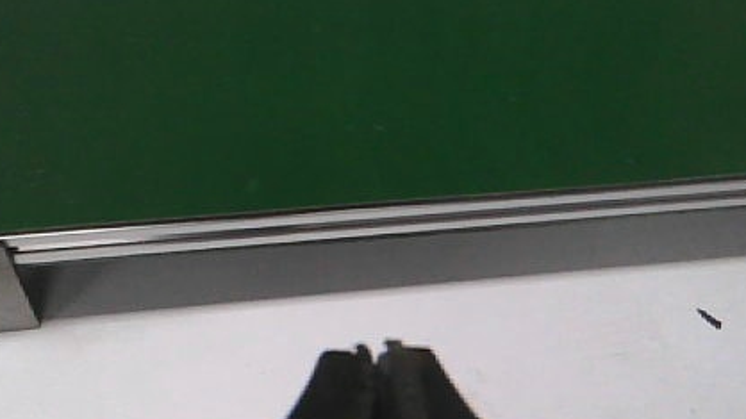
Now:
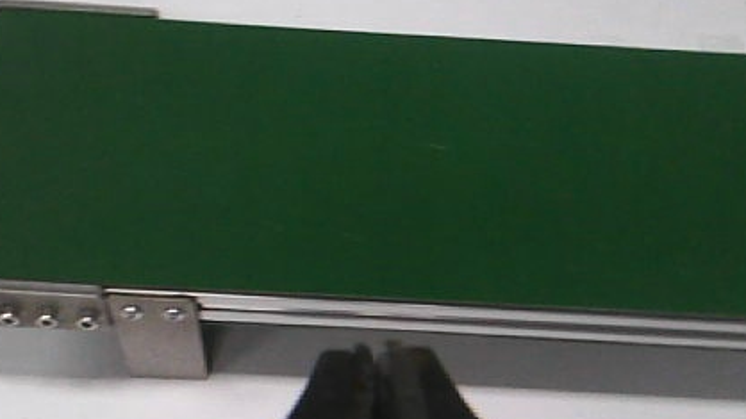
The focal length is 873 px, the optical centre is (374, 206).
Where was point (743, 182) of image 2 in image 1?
[553, 67]
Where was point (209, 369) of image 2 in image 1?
[40, 317]
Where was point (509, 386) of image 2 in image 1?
[353, 292]
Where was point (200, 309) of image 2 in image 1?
[15, 253]
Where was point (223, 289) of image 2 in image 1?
[33, 230]
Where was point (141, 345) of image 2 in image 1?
out of view
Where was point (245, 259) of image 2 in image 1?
[54, 196]
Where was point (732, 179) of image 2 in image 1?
[543, 65]
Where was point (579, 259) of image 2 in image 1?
[398, 158]
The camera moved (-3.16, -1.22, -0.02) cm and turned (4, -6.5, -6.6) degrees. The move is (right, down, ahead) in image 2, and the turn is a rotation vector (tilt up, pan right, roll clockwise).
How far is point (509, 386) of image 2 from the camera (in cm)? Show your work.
Same point in image 1: (353, 292)
Lens distortion: small
With the camera's turn undone = (353, 292) rotated by (-4, 6.5, 6.6) degrees = (439, 357)
Parallax in x = 439 - 509 = -70 px
Pixels from centre = 439 - 374 = 65 px
Depth = (focal length * move right - pixels from centre * move ahead) / parallax = (873 * (-3.16) - 65 * (-0.02)) / (-70) = (-2758.68 - (-1.3)) / (-70) = -2757.38 / (-70) = 39.4 cm
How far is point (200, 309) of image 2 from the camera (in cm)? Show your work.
Same point in image 1: (15, 253)
Lens distortion: small
With the camera's turn undone = (15, 253) rotated by (-4, 6.5, 6.6) degrees = (118, 277)
Parallax in x = 118 - 200 = -82 px
Pixels from centre = 118 - 374 = -256 px
Depth = (focal length * move right - pixels from centre * move ahead) / parallax = (873 * (-3.16) - (-256) * (-0.02)) / (-82) = (-2758.68 - 5.12) / (-82) = -2763.8 / (-82) = 33.7 cm
